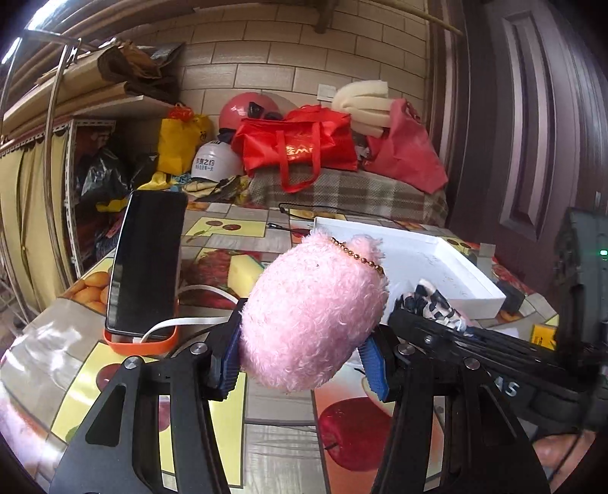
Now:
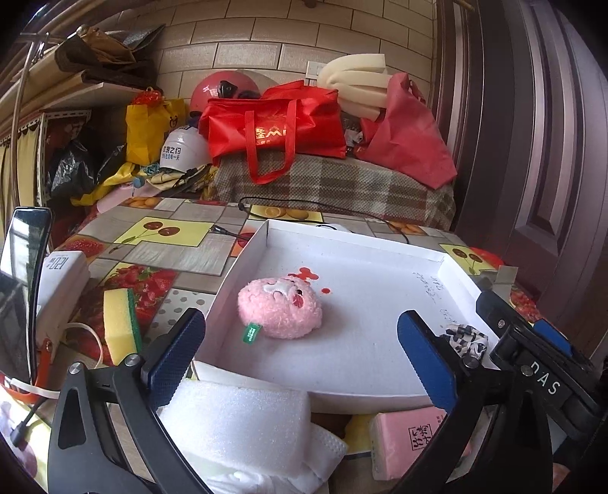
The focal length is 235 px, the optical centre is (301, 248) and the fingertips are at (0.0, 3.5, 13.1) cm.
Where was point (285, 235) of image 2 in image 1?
[330, 228]
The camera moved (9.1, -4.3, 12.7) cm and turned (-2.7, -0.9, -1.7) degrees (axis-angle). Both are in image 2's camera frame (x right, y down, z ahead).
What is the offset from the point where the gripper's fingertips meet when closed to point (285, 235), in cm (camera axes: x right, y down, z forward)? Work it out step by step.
Same point in image 1: (330, 228)
Lens distortion: small
Without the rotation = (330, 228) rotated by (2.7, 0.9, 1.7) degrees = (335, 218)
Parallax in x = 335 - 285 = 50 px
Pixels from centre = 335 - 301 = 34 px
Depth = (focal length * move right - pixels from centre * move ahead) / parallax = (235 * 9.1 - 34 * 12.7) / 50 = (2138.5 - 431.8) / 50 = 1706.7 / 50 = 34.1 cm
Right of the camera = (x - centre x) * depth / focal length = (285 - 301) * 34.1 / 235 = -2.3 cm
Down from the camera = (y - centre y) * depth / focal length = (235 - 248) * 34.1 / 235 = -1.9 cm
Offset = (right, down, depth) - fingertips = (-2.3, -1.9, 34.1) - (0.0, 3.5, 13.1) = (-2.3, -5.4, 21.0) cm
Between the fingers? no
